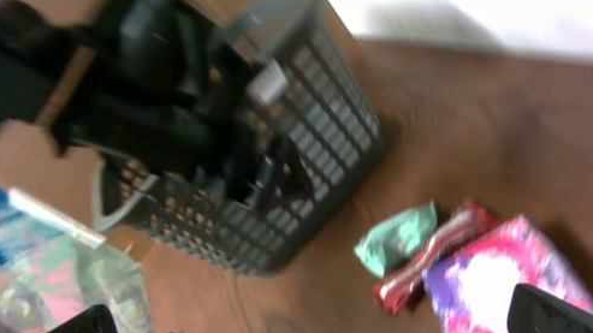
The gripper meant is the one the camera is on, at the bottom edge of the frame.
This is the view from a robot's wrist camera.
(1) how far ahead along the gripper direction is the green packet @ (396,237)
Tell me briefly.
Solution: Estimated 35.5 cm.
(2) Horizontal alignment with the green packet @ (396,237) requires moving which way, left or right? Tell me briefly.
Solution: From what I can see, right.
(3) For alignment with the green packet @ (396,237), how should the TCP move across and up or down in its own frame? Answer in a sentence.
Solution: It's 11.9 cm right and 19.5 cm down in the gripper's frame.
